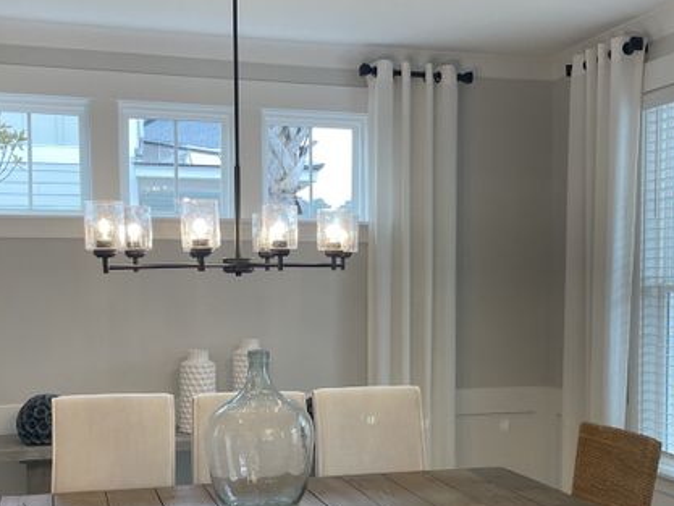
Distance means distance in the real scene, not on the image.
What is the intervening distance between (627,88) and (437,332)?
58.8 inches

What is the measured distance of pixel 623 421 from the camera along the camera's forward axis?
15.1 feet

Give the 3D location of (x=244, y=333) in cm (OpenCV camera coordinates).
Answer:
(-46, 40, 491)

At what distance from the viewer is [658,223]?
4.50 metres

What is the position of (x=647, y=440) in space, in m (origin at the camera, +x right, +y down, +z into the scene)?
(0.98, 0.59, 3.07)

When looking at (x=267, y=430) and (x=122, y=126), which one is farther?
(x=122, y=126)

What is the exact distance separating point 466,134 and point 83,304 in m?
2.14

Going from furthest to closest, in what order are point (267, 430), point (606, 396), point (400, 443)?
1. point (606, 396)
2. point (400, 443)
3. point (267, 430)

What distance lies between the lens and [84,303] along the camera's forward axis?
15.5ft

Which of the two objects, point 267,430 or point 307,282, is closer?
point 267,430

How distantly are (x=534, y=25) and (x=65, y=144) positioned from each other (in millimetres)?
2274

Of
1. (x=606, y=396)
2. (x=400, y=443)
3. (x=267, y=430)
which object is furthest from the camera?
(x=606, y=396)

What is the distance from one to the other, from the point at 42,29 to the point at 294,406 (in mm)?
2647

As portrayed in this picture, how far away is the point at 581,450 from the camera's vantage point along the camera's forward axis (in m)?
3.39

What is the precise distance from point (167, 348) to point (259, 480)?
6.90ft

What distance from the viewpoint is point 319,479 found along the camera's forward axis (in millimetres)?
3393

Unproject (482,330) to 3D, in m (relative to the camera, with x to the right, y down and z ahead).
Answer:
(0.78, 0.41, 5.26)

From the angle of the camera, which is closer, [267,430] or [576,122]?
[267,430]

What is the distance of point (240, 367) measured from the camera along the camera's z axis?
15.8ft

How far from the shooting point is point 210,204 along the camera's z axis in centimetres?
320

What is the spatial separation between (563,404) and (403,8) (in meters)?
2.14

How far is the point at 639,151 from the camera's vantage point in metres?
4.57

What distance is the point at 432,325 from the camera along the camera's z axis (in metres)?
5.06
